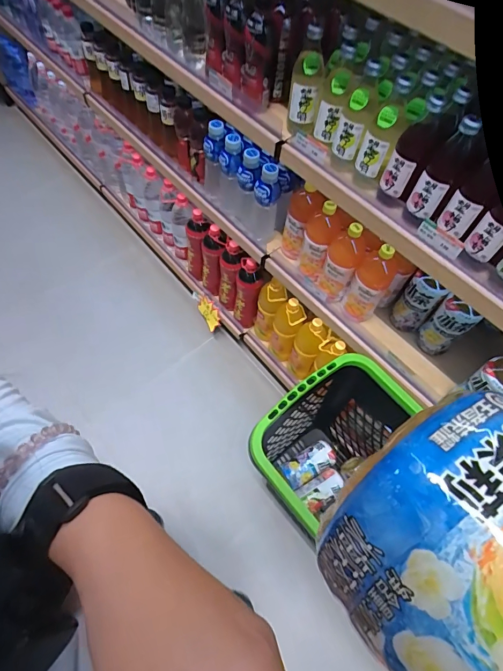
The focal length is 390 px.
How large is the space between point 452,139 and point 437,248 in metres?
0.171

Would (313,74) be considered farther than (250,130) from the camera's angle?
No

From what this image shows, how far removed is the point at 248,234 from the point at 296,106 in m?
0.435

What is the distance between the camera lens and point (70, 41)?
170.9 cm

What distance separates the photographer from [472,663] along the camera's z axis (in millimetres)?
82

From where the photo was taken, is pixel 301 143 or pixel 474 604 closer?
pixel 474 604

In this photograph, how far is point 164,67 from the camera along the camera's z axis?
1.192 metres

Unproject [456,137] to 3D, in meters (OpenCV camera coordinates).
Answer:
(0.308, -0.297, 0.582)

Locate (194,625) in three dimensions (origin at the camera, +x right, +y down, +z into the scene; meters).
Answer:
(-0.023, 0.115, 0.153)

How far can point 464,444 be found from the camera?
0.098m

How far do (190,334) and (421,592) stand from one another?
5.188 ft

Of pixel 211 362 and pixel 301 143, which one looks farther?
pixel 211 362

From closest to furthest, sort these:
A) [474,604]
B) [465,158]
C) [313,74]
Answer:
[474,604], [465,158], [313,74]

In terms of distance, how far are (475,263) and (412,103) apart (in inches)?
11.34

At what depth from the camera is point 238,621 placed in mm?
159

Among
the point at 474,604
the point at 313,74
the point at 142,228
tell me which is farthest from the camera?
the point at 142,228

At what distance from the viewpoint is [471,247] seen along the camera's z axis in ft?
2.051

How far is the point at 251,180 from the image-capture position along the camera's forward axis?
3.342 ft

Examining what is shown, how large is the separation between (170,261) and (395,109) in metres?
1.215

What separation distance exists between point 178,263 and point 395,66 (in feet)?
3.819

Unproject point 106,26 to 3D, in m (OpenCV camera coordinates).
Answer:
(-0.510, -1.088, 1.361)

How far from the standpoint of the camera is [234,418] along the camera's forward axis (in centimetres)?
155.9

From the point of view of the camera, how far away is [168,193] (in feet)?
4.828
